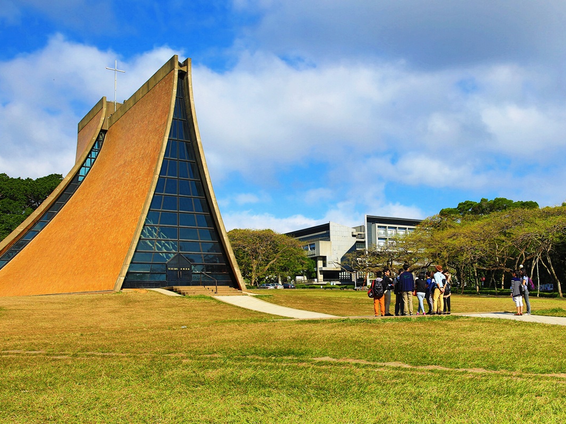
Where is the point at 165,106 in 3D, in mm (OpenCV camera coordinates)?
(-6744, -6056, 28050)

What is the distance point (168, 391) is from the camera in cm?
588

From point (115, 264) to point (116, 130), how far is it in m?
12.5

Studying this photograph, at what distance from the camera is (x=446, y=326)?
1147 cm

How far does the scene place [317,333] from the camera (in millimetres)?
10587

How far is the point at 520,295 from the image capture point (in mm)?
15115

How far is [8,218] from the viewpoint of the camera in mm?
41392

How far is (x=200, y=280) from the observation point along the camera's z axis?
1051 inches

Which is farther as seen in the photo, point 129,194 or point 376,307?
point 129,194

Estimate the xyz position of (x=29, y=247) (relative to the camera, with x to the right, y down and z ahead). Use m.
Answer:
(-15.24, 2.15, 29.36)

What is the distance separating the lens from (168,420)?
16.2ft

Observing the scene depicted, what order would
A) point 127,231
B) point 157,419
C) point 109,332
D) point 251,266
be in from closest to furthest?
point 157,419 → point 109,332 → point 127,231 → point 251,266

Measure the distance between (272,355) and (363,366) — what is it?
63.5 inches

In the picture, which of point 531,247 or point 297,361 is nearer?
point 297,361

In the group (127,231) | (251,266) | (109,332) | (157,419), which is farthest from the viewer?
(251,266)

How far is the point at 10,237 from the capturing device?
2931 cm

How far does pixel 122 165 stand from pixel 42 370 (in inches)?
955

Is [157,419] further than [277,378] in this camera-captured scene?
No

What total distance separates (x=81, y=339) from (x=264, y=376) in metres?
5.61

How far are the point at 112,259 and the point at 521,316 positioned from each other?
19.1 meters

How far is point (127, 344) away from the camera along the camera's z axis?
948 cm

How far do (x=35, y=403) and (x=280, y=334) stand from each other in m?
5.76

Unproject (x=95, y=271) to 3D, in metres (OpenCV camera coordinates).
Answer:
(-9.75, 3.10, 25.39)
